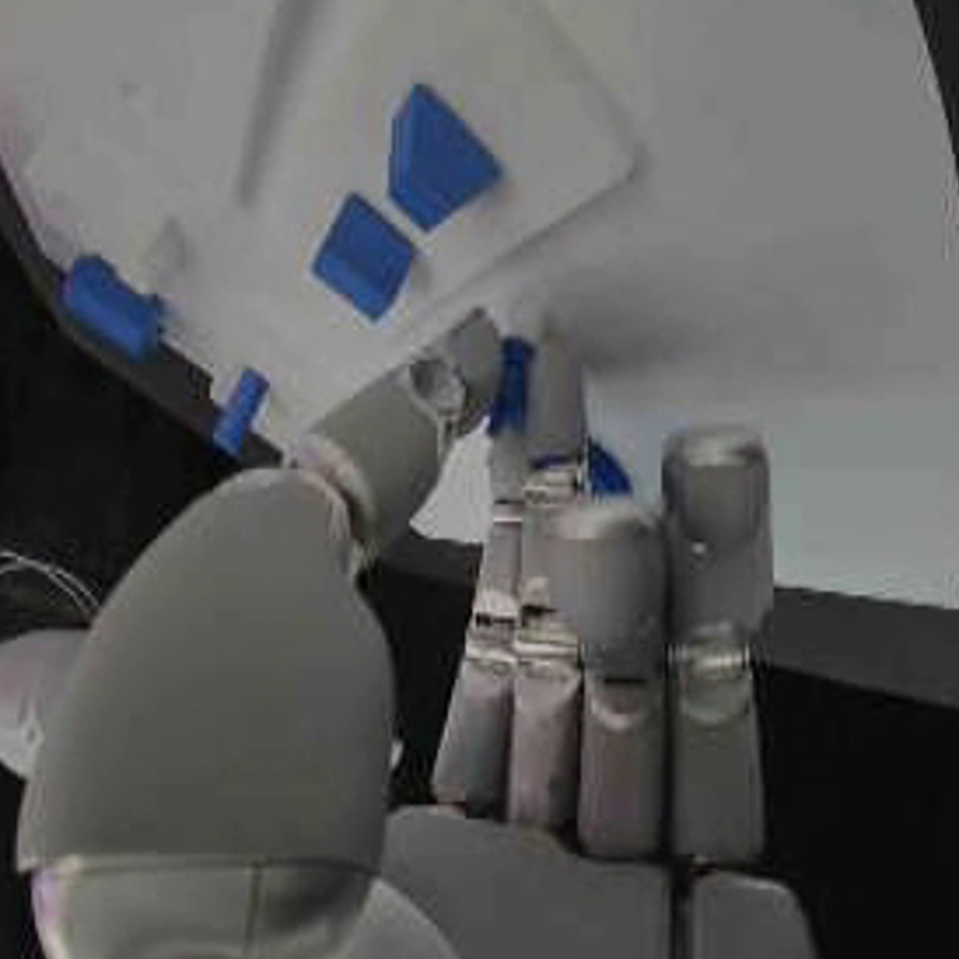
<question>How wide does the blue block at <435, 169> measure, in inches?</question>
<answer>0.7 in</answer>
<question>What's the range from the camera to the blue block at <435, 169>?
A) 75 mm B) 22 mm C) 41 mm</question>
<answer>A)</answer>
